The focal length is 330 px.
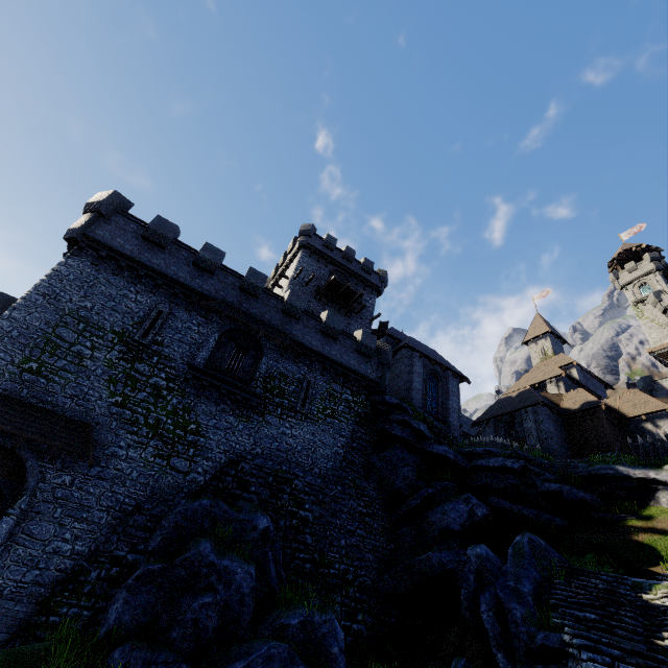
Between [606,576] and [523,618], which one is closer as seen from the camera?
[523,618]

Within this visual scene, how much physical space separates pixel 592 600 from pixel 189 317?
20780 mm

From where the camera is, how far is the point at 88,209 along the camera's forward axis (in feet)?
60.5

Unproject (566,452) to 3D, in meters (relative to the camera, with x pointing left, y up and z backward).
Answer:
(-18.74, -9.56, -26.95)

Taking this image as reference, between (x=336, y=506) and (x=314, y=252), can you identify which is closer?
(x=336, y=506)

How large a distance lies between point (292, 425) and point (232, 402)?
368cm

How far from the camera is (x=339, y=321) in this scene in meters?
23.6

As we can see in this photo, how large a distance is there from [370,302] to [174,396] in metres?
24.2

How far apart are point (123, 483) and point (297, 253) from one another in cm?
2656

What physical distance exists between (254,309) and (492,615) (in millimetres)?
18088

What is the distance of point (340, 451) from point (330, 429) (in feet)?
4.61

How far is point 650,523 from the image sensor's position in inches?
653

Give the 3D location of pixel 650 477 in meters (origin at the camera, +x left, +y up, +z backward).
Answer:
(-16.83, -7.63, -17.75)

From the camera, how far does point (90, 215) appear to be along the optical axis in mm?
18094

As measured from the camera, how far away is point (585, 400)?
93.4 feet

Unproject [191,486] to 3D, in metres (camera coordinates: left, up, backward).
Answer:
(6.46, -6.94, -15.15)

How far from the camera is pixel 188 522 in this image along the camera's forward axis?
12.5 meters

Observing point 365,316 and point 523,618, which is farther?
point 365,316

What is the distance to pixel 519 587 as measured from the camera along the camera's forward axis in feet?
39.4

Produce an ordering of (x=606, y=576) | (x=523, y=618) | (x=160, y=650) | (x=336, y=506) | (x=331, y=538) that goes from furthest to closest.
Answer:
(x=336, y=506) > (x=331, y=538) > (x=606, y=576) > (x=523, y=618) > (x=160, y=650)

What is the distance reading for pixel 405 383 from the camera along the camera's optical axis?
25328mm

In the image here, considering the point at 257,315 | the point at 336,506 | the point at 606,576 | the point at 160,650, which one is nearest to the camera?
the point at 160,650

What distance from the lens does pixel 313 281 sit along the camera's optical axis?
110 feet
